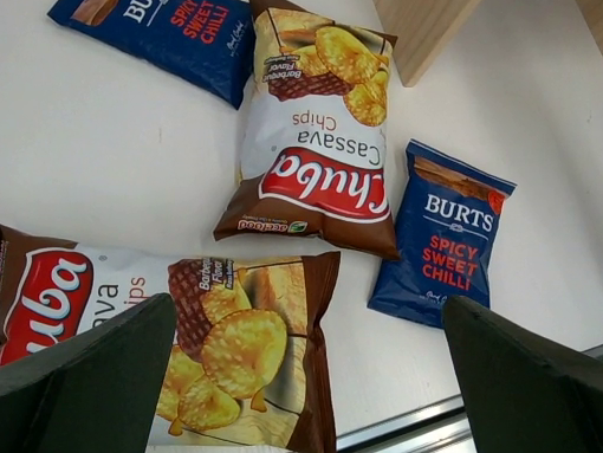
**Quick one: depth of pixel x=537, y=447?**
0.086 m.

**Quick one: depth of pixel x=247, y=386?**
0.325 m.

**Quick one: depth of pixel x=168, y=182?**
0.446 m.

**Quick one: depth of pixel x=535, y=45?**
0.676 m.

**Quick one: depth of pixel x=527, y=270?**
0.526 m.

